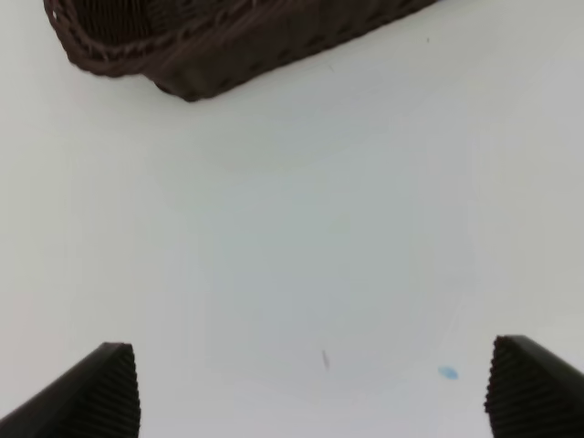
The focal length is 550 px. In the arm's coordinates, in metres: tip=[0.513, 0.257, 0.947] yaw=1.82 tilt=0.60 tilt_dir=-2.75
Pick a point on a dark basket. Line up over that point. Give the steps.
Dark basket: at (227, 46)
Spot straight below the gripper: (335, 338)
Gap right in the image: about -0.053 m
Gap up in the image: about 0.156 m
Image right, in the arm's axes = (cos(yaw), sin(yaw)) = (cos(1.82), sin(1.82)) = (-0.247, 0.969)
Image up, in the arm's axes = (-sin(yaw), cos(yaw)) = (-0.969, -0.247)
Move = gap right * image right + gap up * image up = -0.053 * (-0.247, 0.969) + 0.156 * (-0.969, -0.247) = (-0.138, -0.090) m
Target = tip + move = (0.513, 0.257) + (-0.138, -0.090) = (0.375, 0.167) m
Distance to move = sqrt((-0.138)^2 + (-0.090)^2) = 0.165 m
Lined up to begin with (within 0.02 m)? 0.165 >= 0.02, so no
